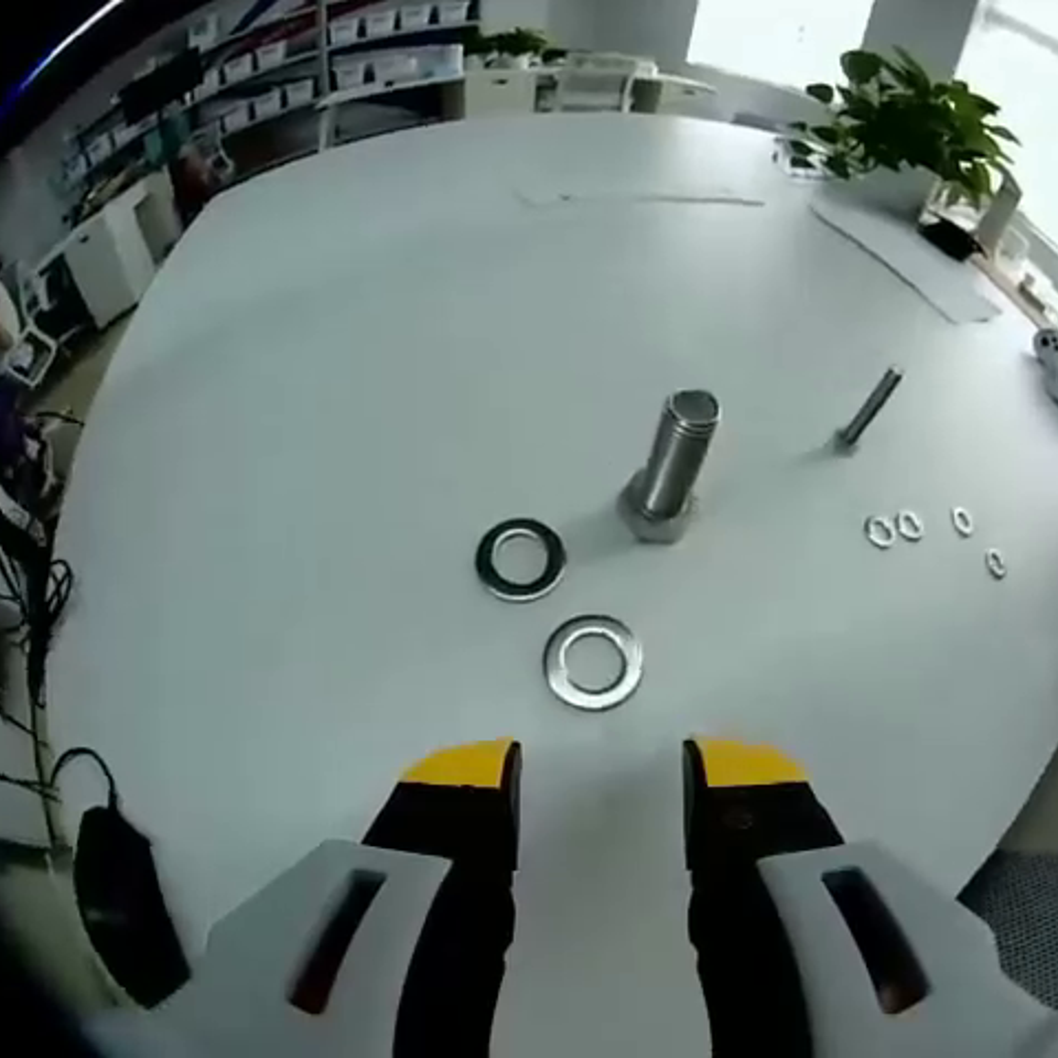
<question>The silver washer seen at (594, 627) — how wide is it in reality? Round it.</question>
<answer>around 4 centimetres</answer>
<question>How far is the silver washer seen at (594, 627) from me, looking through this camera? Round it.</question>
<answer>around 17 centimetres</answer>
